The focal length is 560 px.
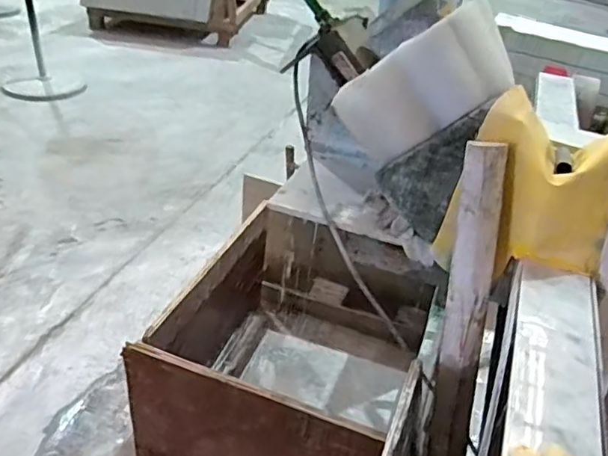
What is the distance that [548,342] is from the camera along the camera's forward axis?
2.355 ft

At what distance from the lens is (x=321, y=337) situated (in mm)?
1762

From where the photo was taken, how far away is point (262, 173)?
2.795 metres

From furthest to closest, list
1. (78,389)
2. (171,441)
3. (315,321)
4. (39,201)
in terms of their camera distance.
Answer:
1. (39,201)
2. (315,321)
3. (78,389)
4. (171,441)

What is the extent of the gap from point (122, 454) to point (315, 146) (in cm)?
87.1

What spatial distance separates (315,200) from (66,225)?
1397 millimetres

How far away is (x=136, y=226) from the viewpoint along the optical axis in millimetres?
2181

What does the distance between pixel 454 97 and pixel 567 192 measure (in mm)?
230

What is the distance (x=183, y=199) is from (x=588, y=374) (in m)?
1.879

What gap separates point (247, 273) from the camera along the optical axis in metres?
1.610

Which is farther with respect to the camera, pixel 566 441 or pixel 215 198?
pixel 215 198

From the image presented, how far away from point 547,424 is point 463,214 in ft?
1.168

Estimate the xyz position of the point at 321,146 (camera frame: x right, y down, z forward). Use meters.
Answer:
(0.041, -0.183, 1.263)

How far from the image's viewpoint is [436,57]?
0.864 m

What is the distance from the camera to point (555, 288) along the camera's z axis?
82.2cm

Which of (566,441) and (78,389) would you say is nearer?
(566,441)

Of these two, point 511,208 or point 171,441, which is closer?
point 511,208

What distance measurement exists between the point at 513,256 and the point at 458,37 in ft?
1.192

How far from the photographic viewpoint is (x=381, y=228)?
1037 mm

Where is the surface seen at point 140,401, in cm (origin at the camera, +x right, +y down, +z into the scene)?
(-33.9, 36.2, 120.0)

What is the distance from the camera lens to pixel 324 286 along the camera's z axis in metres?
1.854

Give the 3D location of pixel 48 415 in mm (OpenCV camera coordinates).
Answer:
(-642, 472, 1468)

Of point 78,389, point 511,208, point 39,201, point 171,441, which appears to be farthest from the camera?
point 39,201
